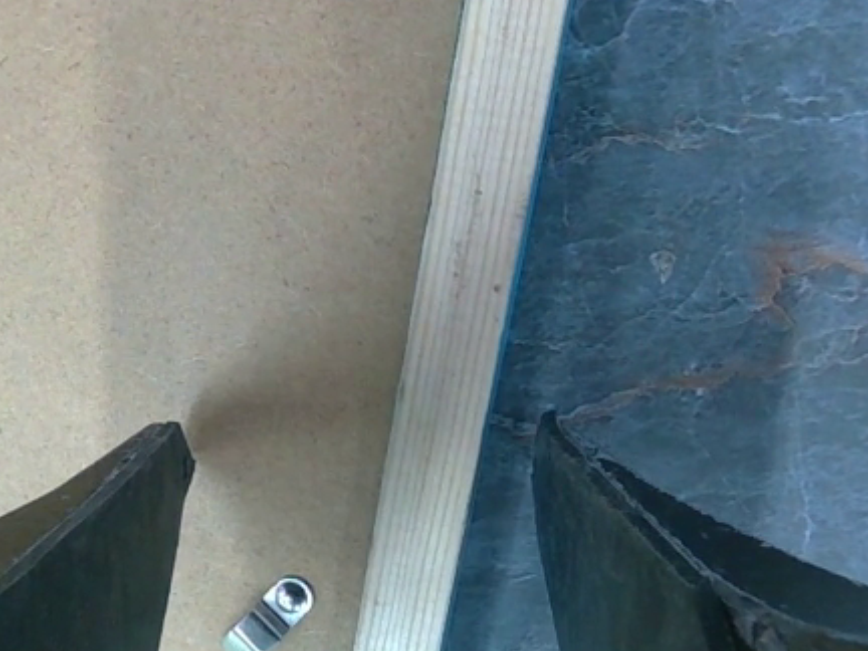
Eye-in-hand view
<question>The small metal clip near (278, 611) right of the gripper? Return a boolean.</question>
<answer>False</answer>
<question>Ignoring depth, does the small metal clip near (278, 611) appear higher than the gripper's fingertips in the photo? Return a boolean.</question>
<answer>False</answer>
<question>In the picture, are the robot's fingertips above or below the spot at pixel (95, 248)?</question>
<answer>Below</answer>
